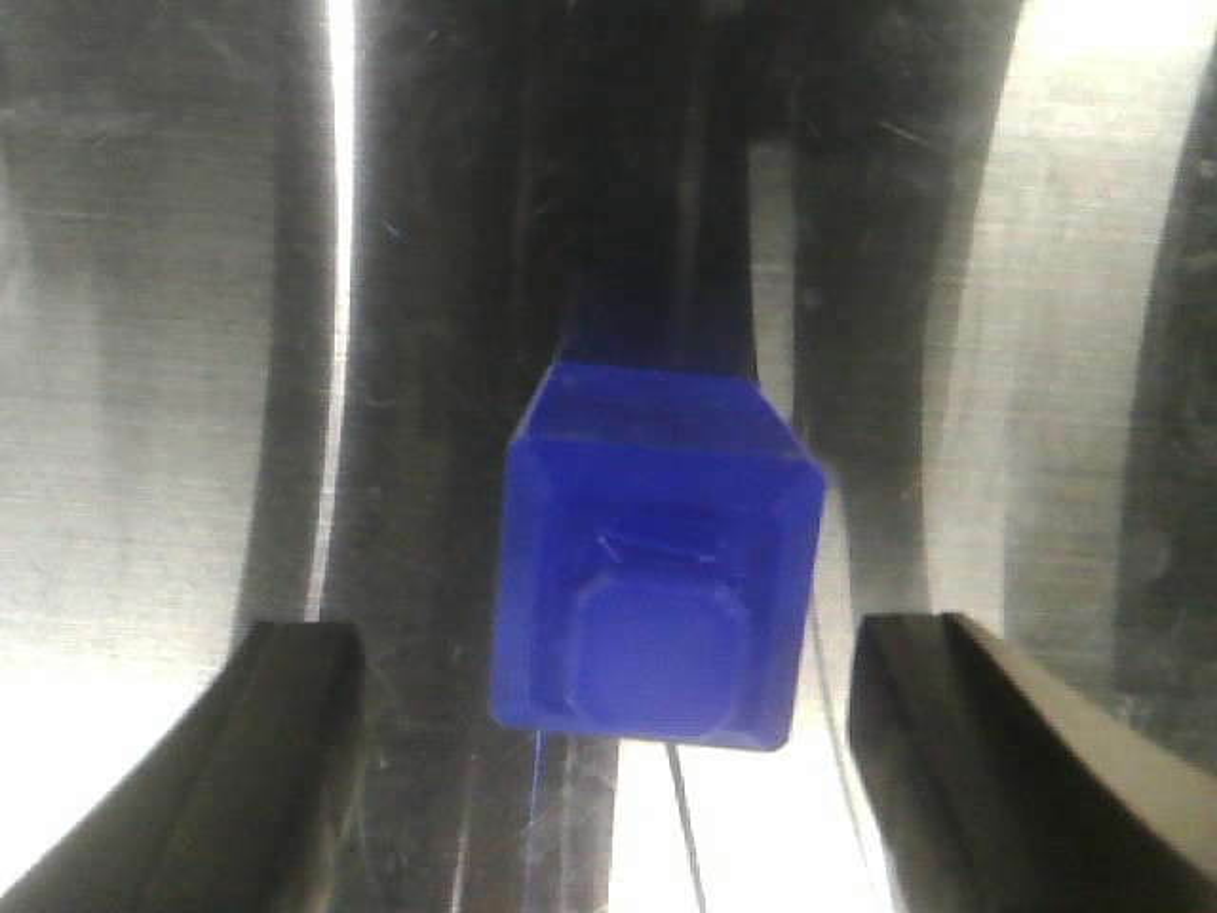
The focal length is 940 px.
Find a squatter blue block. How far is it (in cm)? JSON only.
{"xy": [666, 499], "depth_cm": 13.2}
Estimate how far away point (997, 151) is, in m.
0.192
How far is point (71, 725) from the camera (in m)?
0.221
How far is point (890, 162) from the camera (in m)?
0.193
